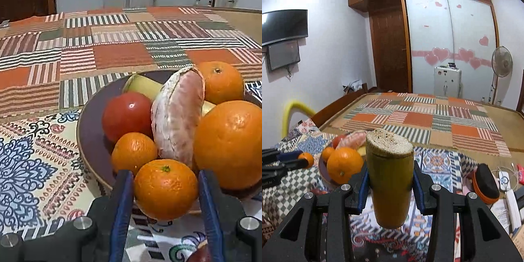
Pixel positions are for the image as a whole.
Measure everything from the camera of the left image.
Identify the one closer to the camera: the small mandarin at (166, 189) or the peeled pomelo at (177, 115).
small mandarin
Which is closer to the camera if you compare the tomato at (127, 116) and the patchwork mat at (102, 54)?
tomato
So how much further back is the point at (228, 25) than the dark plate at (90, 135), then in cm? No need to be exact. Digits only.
83
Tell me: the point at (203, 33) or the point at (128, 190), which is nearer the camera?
point at (128, 190)
